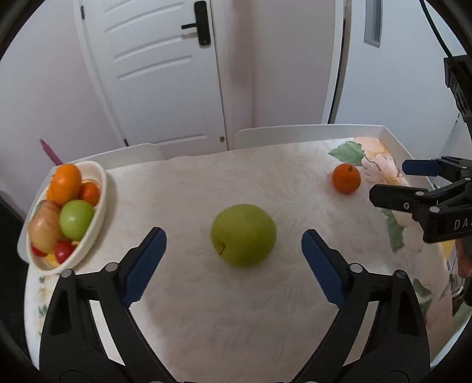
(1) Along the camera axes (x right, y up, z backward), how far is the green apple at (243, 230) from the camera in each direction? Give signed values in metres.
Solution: (0.006, -0.036, -0.128)
